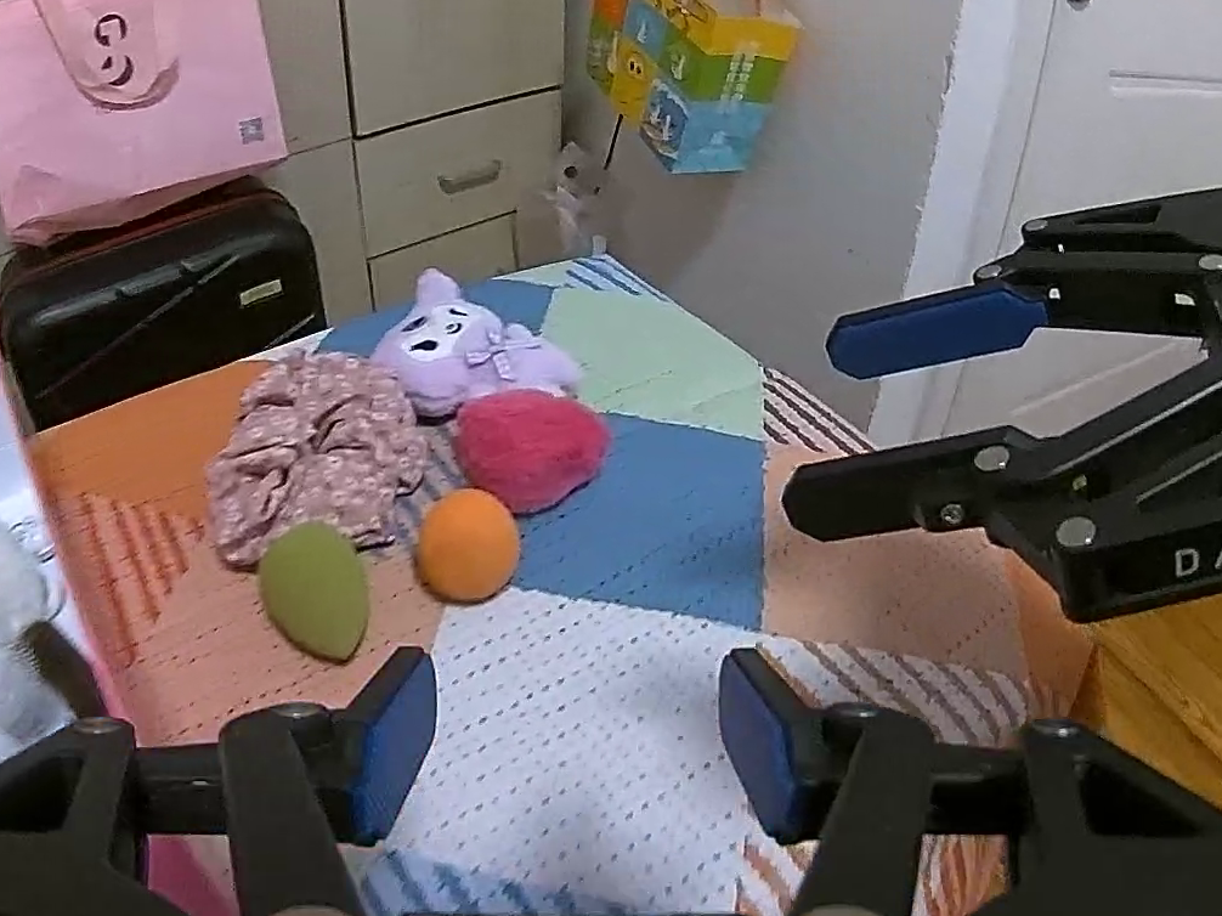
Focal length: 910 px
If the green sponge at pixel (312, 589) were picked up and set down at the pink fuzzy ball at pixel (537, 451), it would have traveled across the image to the right.
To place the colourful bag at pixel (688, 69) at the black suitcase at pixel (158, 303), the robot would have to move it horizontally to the left in the image.
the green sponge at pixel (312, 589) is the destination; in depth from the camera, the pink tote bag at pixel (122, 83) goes closer
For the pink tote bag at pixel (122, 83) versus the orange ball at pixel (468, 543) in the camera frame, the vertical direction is up.
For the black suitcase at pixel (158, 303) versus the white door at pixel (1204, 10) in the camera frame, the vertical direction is down.
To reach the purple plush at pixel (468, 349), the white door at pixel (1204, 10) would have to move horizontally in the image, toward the left.
